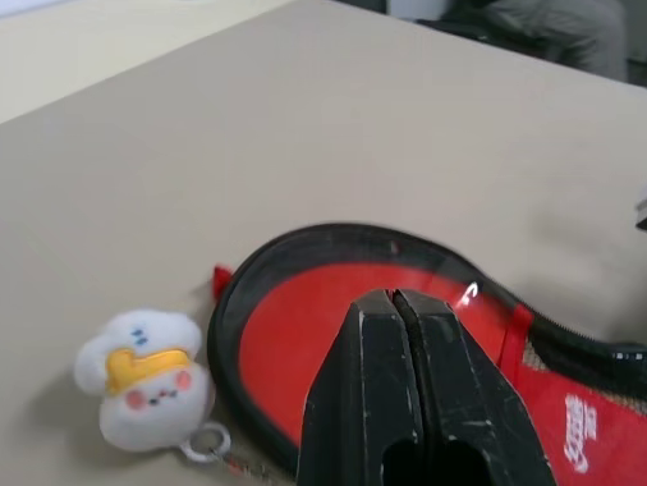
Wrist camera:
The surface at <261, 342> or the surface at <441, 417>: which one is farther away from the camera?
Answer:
The surface at <261, 342>.
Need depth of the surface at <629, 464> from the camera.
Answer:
20.6 cm.
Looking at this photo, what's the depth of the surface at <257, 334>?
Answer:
25.3 cm.
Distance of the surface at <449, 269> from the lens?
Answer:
29.0 cm.
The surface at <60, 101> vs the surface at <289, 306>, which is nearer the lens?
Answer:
The surface at <289, 306>.
